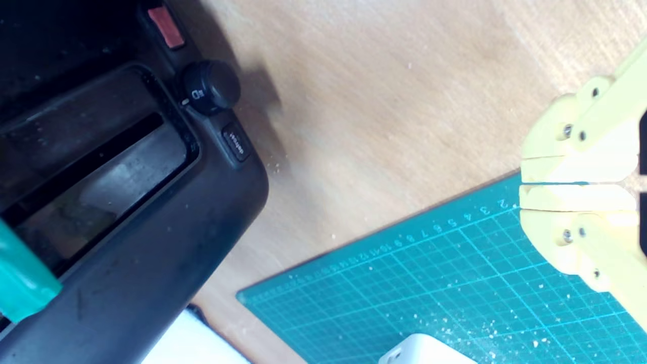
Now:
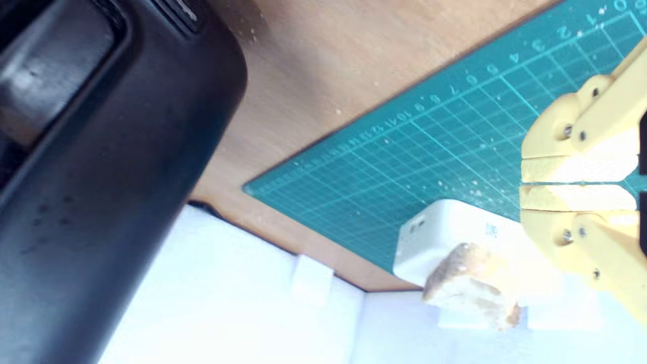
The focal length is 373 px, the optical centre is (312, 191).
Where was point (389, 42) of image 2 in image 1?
[377, 191]
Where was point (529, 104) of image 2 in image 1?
[483, 255]
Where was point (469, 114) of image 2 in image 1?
[437, 256]
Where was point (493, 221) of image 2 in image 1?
[463, 362]
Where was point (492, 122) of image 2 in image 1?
[455, 265]
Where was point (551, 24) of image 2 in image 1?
[493, 196]
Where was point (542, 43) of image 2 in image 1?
[487, 209]
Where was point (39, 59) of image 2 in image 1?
[140, 163]
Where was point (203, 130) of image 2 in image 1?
[229, 229]
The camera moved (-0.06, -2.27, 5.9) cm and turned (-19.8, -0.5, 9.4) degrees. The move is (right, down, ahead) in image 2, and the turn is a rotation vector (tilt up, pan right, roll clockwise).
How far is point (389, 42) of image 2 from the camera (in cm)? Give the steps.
Match in image 1: (377, 191)
Lens distortion: small
With the camera's turn undone = (377, 191) rotated by (19.8, 0.5, -9.4) degrees = (373, 45)
Shift in x = 373 - 389 = -16 px
Pixels from centre = 373 - 312 = 61 px
Depth = (focal length · move right - pixels from centre · move ahead) / shift = (373 · (-0.06) - 61 · 5.9) / (-16) = (-22.38 - 359.9) / (-16) = -382.28 / (-16) = 23.9 cm
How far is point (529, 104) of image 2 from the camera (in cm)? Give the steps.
Match in image 1: (483, 255)
Lens distortion: small
With the camera's turn undone = (483, 255) rotated by (19.8, 0.5, -9.4) degrees = (487, 95)
Shift in x = 487 - 529 = -42 px
Pixels from centre = 487 - 312 = 175 px
Depth = (focal length · move right - pixels from centre · move ahead) / shift = (373 · (-0.06) - 175 · 5.9) / (-42) = (-22.38 - 1032.5) / (-42) = -1054.88 / (-42) = 25.1 cm
